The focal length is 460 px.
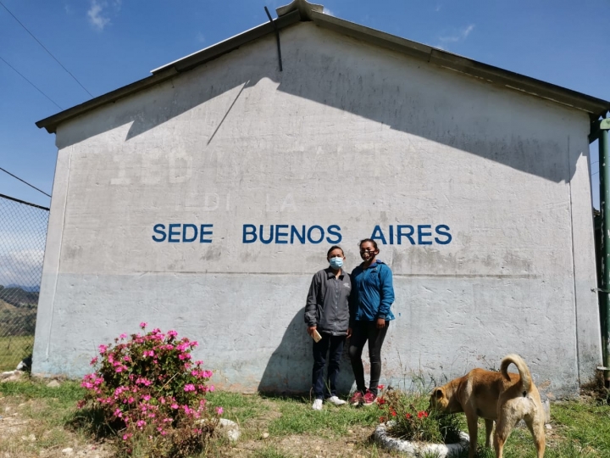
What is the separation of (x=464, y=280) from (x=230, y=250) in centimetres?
305

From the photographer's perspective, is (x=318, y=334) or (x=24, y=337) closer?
(x=318, y=334)

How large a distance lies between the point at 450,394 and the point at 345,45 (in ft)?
15.6

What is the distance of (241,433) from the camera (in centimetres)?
424

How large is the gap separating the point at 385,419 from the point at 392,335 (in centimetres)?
172

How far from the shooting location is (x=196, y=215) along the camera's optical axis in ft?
20.9

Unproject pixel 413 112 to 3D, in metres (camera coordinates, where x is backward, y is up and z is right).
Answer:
(-6.04, 1.54, 1.42)

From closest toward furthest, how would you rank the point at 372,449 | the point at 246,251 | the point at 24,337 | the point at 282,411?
1. the point at 372,449
2. the point at 282,411
3. the point at 246,251
4. the point at 24,337

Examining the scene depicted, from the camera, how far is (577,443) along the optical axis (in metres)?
4.17

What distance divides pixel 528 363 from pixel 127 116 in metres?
6.33

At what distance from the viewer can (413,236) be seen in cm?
579

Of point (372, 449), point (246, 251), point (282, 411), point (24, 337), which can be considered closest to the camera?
point (372, 449)

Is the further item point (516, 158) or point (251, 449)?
point (516, 158)

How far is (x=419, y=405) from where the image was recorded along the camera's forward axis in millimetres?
4211

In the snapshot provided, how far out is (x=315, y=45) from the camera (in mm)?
6492

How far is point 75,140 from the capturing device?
22.7 feet

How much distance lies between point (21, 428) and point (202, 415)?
1.97 m

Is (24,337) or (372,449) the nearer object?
(372,449)

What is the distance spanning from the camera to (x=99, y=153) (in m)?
6.80

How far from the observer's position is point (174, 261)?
632 cm

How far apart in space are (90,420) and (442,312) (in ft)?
13.2

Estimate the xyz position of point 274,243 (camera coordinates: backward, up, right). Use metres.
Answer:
(-6.09, -0.20, -0.41)

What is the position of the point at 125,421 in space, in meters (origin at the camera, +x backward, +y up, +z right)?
(-4.02, -1.69, -1.57)
